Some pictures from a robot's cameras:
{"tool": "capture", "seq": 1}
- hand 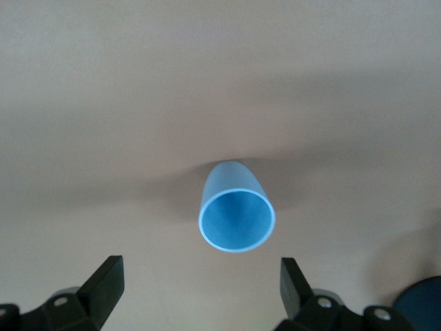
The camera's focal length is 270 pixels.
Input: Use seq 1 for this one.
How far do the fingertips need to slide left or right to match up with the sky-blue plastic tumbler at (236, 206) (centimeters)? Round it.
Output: Right by 3 centimeters
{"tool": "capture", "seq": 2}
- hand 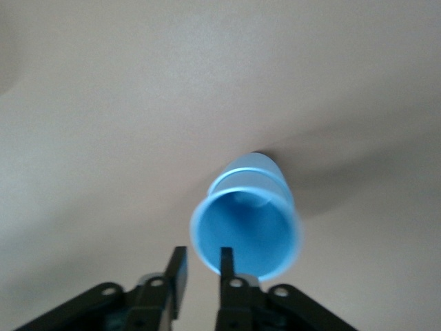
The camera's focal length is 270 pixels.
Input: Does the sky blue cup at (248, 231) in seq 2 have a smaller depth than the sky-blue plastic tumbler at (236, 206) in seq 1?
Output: Yes
